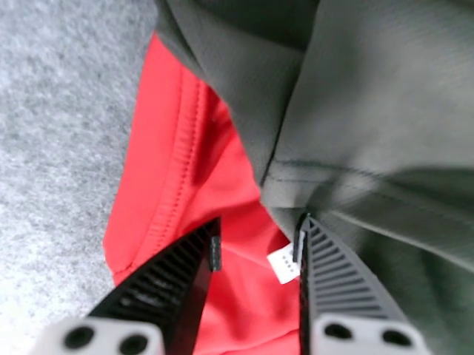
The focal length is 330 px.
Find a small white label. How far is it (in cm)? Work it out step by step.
Position in the image: (283, 265)
Endpoints: (279, 249), (294, 279)
Size in pixels = √((294 − 279)² + (279 − 249)²) = 34 px
Real size ≈ 1.5 cm
Distance = focal length × real size ÷ size in pixels = 330 × 1.5 ÷ 34 = 14.6 cm
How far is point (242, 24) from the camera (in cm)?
11.3
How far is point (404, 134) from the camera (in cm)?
11.6
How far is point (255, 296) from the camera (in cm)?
15.4
